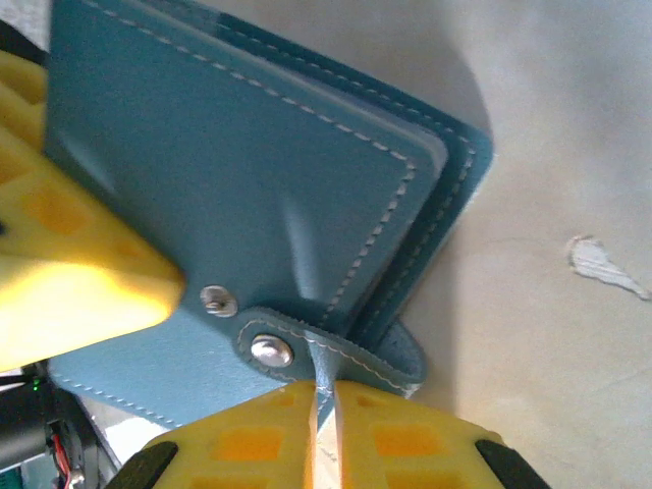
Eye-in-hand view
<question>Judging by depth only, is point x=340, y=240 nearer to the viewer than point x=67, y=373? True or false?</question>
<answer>True</answer>
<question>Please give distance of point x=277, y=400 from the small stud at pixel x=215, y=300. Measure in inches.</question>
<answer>~1.0 in</answer>
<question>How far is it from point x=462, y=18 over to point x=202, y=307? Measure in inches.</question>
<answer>~3.1 in</answer>
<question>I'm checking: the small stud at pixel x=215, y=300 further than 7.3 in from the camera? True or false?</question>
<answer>False</answer>
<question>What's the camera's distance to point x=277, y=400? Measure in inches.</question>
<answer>~3.1 in</answer>
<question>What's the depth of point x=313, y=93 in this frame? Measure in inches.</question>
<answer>~2.7 in</answer>
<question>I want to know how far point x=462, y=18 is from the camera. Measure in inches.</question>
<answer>~2.8 in</answer>
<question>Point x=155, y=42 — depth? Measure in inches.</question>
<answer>~2.7 in</answer>
